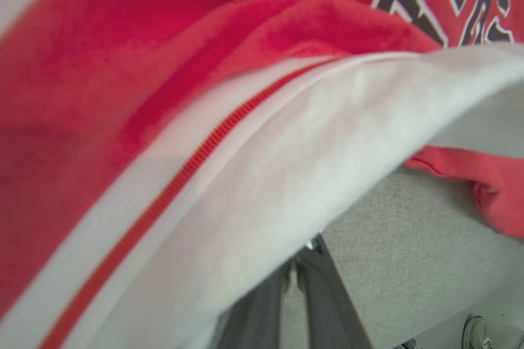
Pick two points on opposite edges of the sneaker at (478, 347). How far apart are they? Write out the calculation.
Real span: about 9.3 cm
Edge pixels: (462, 346), (492, 348)
Span in pixels = sqrt((492 - 462)^2 + (348 - 346)^2) = 30 px
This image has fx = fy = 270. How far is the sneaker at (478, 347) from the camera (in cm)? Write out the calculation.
Distance = focal length * real span / span in pixels = 270 * 9.3 / 30 = 83.7 cm
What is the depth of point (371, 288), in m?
0.13
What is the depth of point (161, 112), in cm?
7.4
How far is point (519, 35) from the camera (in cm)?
17.6
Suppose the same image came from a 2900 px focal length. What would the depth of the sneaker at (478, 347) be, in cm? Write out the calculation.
Distance = focal length * real span / span in pixels = 2900 * 9.3 / 30 = 899.0 cm
